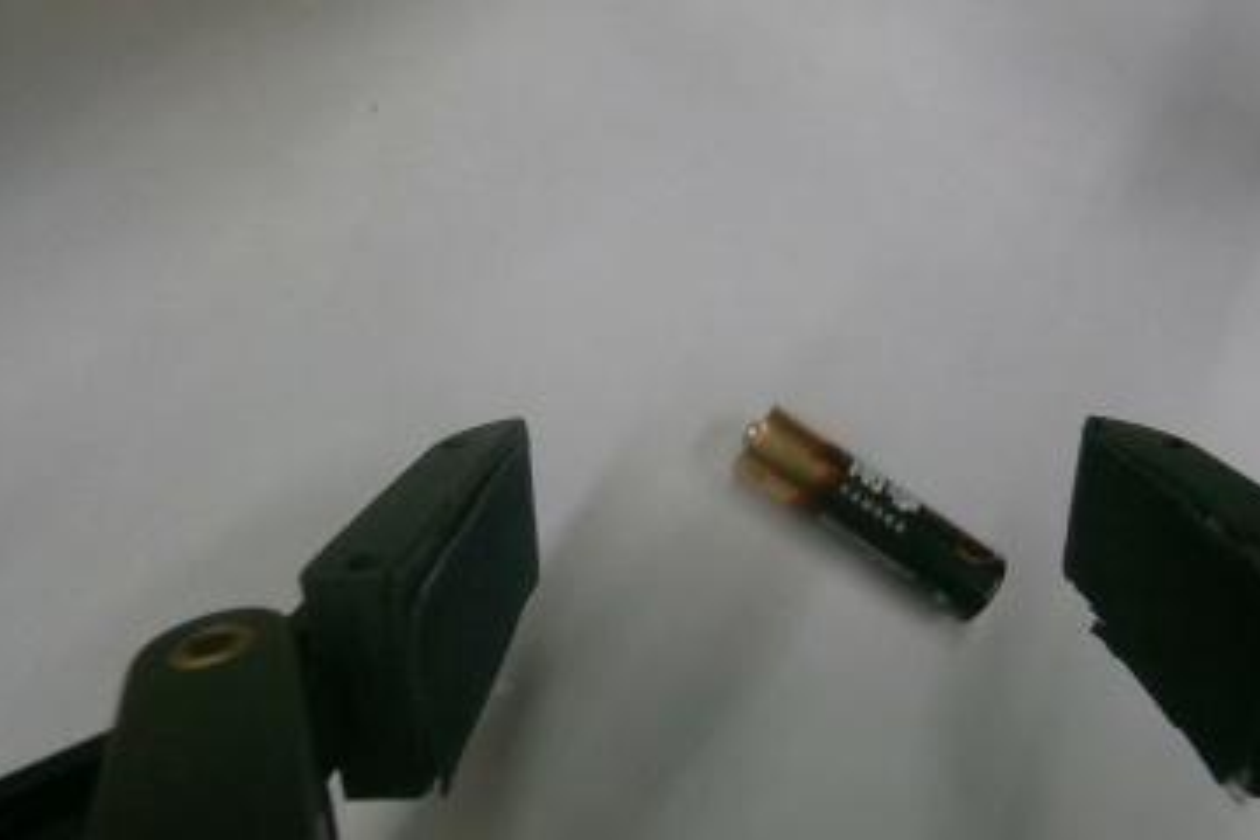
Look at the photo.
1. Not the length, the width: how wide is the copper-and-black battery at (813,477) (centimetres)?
1.3 centimetres
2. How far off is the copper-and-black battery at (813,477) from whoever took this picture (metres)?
0.128 metres
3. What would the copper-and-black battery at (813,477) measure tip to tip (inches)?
1.9 inches
